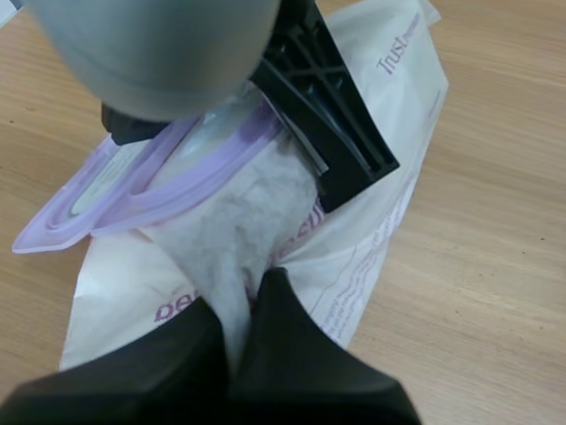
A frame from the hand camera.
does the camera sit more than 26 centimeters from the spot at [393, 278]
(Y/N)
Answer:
N
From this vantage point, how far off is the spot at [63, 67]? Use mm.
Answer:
approximately 270 millimeters
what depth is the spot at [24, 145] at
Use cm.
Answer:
approximately 23.7 centimeters
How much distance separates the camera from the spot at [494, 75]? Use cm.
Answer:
approximately 27.8 centimeters
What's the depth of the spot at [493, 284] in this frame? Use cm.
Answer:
approximately 20.3 centimeters
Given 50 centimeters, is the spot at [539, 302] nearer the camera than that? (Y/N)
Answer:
Y
